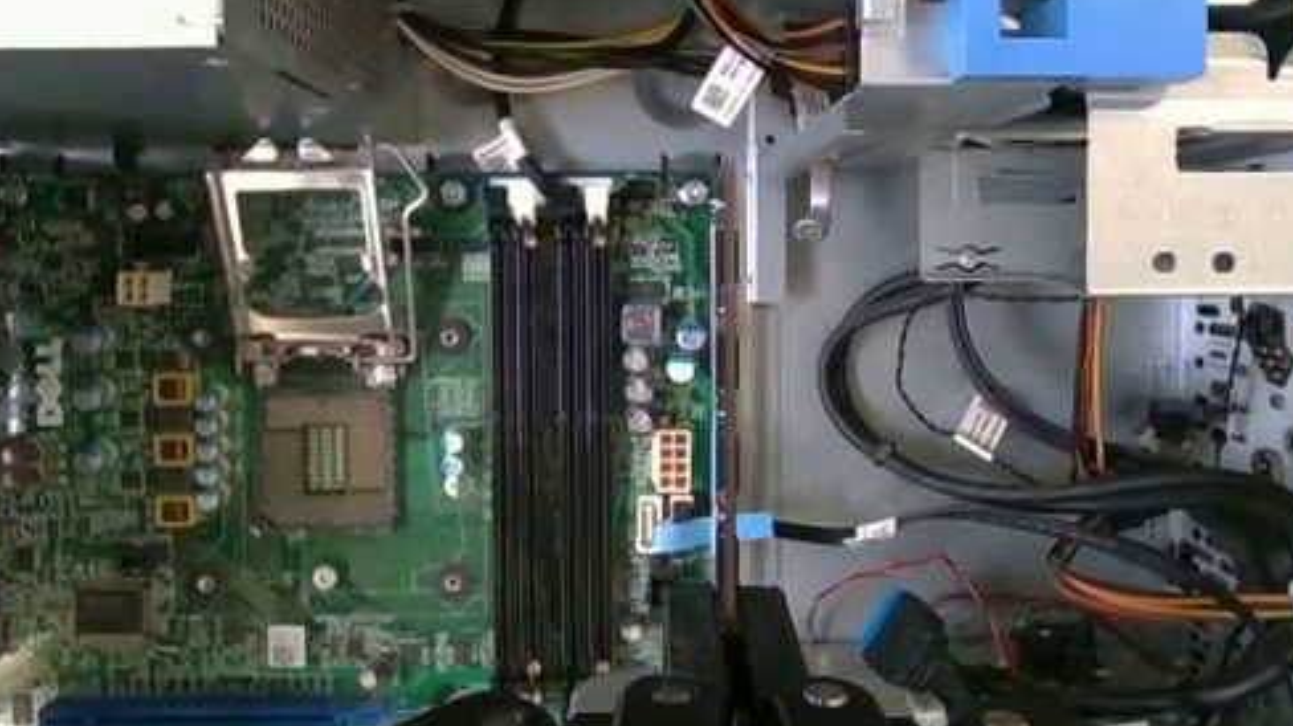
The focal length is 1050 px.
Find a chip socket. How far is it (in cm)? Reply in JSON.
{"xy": [324, 441], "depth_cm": 31.7}
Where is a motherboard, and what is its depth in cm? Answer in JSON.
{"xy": [218, 560], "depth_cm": 31.9}
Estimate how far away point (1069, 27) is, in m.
0.16
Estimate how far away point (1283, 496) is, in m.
0.26
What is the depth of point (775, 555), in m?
0.34
